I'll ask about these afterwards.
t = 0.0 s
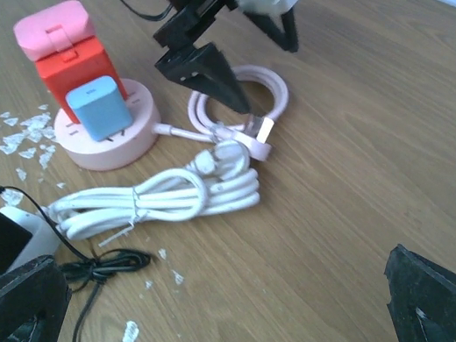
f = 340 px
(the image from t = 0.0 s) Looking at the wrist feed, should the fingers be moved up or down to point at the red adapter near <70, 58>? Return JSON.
{"result": "up"}
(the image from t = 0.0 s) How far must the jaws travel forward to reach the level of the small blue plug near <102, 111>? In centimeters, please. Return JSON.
{"result_cm": 21.1}
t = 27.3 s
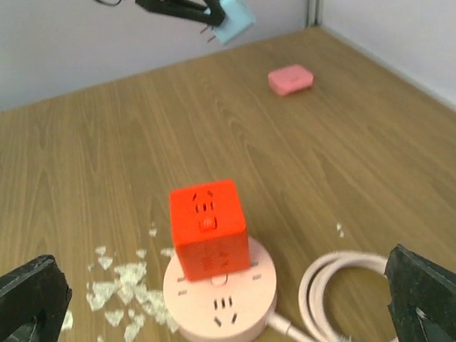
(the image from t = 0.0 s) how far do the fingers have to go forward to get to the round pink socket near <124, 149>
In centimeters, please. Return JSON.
{"result_cm": 21.6}
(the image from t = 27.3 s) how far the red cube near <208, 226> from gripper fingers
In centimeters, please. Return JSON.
{"result_cm": 17.5}
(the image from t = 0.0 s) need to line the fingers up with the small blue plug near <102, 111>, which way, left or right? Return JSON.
{"result": "left"}
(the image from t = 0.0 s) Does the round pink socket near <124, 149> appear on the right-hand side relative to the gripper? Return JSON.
{"result": false}
